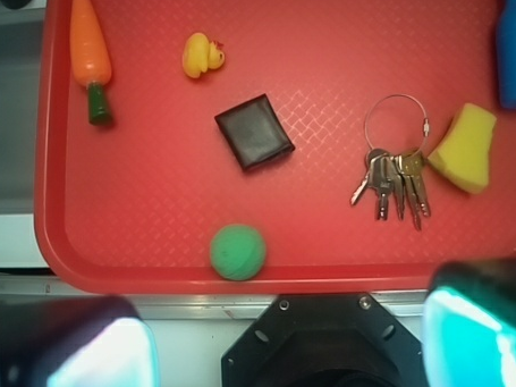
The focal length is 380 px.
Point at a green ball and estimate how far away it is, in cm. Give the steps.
Location: (237, 251)
Opposite edges: (237, 225), (237, 280)
Span in pixels = 280 − 225 = 55 px
True span ≈ 4.0 cm
Depth = focal length × true span ÷ span in pixels = 380 × 4.0 ÷ 55 = 27.6 cm
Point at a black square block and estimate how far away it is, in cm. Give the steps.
Location: (253, 132)
Opposite edges: (239, 105), (269, 160)
Span in pixels = √((269 − 239)² + (160 − 105)²) = 63 px
True span ≈ 4.7 cm
Depth = focal length × true span ÷ span in pixels = 380 × 4.7 ÷ 63 = 28.3 cm
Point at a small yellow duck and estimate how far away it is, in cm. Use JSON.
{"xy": [201, 55], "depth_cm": 29.0}
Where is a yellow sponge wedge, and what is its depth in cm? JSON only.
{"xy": [465, 145], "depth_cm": 29.3}
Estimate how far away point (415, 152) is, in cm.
30.1
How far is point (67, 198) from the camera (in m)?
0.29
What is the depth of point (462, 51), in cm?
31.3
